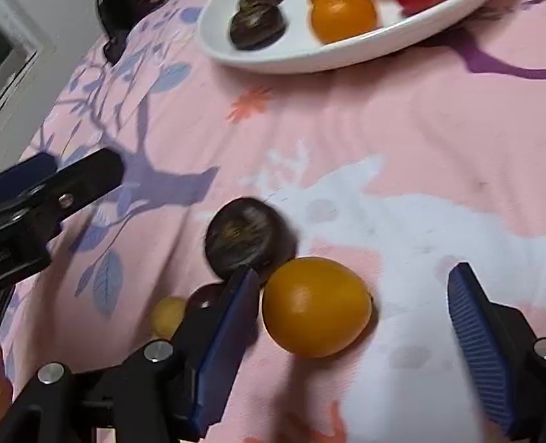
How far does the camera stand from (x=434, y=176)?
0.159m

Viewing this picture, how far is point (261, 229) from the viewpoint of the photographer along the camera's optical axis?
17.0 centimetres

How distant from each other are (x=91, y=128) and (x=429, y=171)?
35.0cm

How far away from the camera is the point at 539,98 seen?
0.146 m

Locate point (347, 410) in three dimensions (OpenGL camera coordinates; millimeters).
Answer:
(24, -70, -133)

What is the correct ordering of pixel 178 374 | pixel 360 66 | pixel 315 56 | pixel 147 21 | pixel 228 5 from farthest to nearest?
pixel 147 21 → pixel 228 5 → pixel 360 66 → pixel 315 56 → pixel 178 374

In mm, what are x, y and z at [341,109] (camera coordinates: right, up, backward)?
(36, 60, -205)

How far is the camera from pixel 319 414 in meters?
0.138

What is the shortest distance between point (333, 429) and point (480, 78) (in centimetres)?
17.3

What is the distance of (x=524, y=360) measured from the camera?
7.0 cm

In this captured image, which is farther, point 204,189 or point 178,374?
point 204,189

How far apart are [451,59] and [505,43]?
32 millimetres

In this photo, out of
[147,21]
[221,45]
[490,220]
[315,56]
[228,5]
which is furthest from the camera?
[147,21]

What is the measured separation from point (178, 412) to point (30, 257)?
7.7 centimetres

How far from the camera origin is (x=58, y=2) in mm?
1103

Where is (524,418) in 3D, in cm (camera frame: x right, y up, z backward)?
(4.5, -4.0, -5.8)

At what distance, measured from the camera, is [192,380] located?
80 mm

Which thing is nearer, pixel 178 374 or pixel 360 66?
pixel 178 374

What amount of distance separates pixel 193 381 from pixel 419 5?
21.6cm

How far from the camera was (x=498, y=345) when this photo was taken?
0.075 m

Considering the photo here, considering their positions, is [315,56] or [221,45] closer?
[315,56]

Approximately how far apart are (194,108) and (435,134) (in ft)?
0.592

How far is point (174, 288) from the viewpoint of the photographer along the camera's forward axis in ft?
0.675
